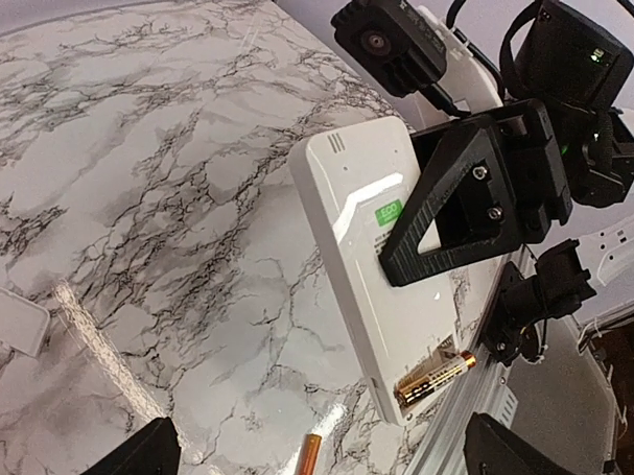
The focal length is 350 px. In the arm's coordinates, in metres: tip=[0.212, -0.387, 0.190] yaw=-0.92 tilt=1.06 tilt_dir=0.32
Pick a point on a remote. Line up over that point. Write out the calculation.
Remote: at (366, 261)
Where the gripper would land: (203, 443)
Gap right in the image ≈ 0.018 m
Gap up in the image ≈ 0.064 m
Image right, in the arm's axes = (cos(yaw), sin(yaw)) = (cos(-0.92), sin(-0.92)) = (0.606, -0.796)
Image up, in the arm's axes = (-sin(yaw), cos(yaw)) = (0.796, 0.606)
Move = gap right · image right + gap up · image up = 0.018 · (0.606, -0.796) + 0.064 · (0.796, 0.606) = (0.062, 0.024) m
New position = tip + move = (0.212, -0.387) + (0.062, 0.024) = (0.274, -0.363) m
Length of the move = √(0.062² + 0.024²) = 0.066 m
Lined up before the move (within 0.02 m)? 0.066 ≥ 0.02, so no
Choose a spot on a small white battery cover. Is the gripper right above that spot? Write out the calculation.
Small white battery cover: at (14, 319)
Where the gripper would land: (203, 443)
Gap right in the image ≈ -0.159 m
Gap up in the image ≈ 0.061 m
Image right, in the arm's axes = (cos(yaw), sin(yaw)) = (cos(-0.92), sin(-0.92)) = (0.606, -0.796)
Image up, in the arm's axes = (-sin(yaw), cos(yaw)) = (0.796, 0.606)
Move = gap right · image right + gap up · image up = -0.159 · (0.606, -0.796) + 0.061 · (0.796, 0.606) = (-0.048, 0.164) m
New position = tip + move = (0.212, -0.387) + (-0.048, 0.164) = (0.164, -0.223) m
Length of the move = √((-0.048)² + 0.164²) = 0.171 m
Lined up (within 0.02 m)? 0.171 ≥ 0.02, so no
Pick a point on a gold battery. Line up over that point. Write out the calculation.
Gold battery: at (437, 377)
Where the gripper would land: (203, 443)
Gap right in the image ≈ 0.077 m
Gap up in the image ≈ 0.029 m
Image right, in the arm's axes = (cos(yaw), sin(yaw)) = (cos(-0.92), sin(-0.92)) = (0.606, -0.796)
Image up, in the arm's axes = (-sin(yaw), cos(yaw)) = (0.796, 0.606)
Move = gap right · image right + gap up · image up = 0.077 · (0.606, -0.796) + 0.029 · (0.796, 0.606) = (0.070, -0.044) m
New position = tip + move = (0.212, -0.387) + (0.070, -0.044) = (0.282, -0.431) m
Length of the move = √(0.070² + (-0.044)²) = 0.083 m
Lined up before the move (within 0.02 m)? 0.083 ≥ 0.02, so no
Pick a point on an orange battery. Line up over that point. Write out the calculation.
Orange battery: at (308, 457)
Where the gripper would land: (203, 443)
Gap right in the image ≈ 0.085 m
Gap up in the image ≈ -0.008 m
Image right, in the arm's axes = (cos(yaw), sin(yaw)) = (cos(-0.92), sin(-0.92)) = (0.606, -0.796)
Image up, in the arm's axes = (-sin(yaw), cos(yaw)) = (0.796, 0.606)
Move = gap right · image right + gap up · image up = 0.085 · (0.606, -0.796) + (-0.008) · (0.796, 0.606) = (0.045, -0.073) m
New position = tip + move = (0.212, -0.387) + (0.045, -0.073) = (0.257, -0.460) m
Length of the move = √(0.045² + (-0.073)²) = 0.086 m
Lined up before the move (within 0.02 m)? 0.086 ≥ 0.02, so no
